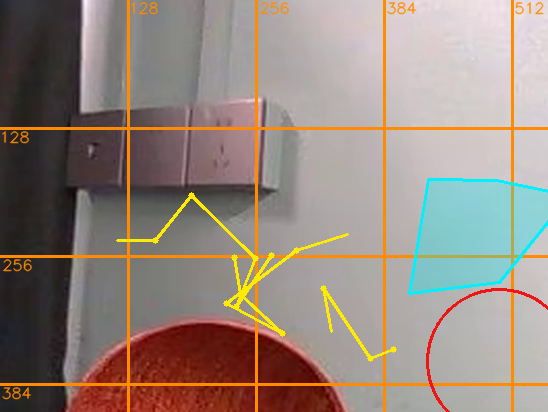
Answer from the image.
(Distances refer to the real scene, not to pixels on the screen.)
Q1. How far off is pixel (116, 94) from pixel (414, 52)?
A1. Around 0.349 m.

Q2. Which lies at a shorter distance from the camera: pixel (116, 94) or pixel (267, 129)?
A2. Pixel (267, 129).

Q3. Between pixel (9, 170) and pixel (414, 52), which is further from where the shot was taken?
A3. Pixel (9, 170).

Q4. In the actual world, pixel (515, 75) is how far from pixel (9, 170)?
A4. Around 0.527 m.

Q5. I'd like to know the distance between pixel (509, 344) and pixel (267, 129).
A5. Around 0.283 m.

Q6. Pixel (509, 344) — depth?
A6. Around 0.696 m.

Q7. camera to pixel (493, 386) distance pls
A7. Around 0.699 m.

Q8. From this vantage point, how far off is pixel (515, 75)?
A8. Around 0.710 m.

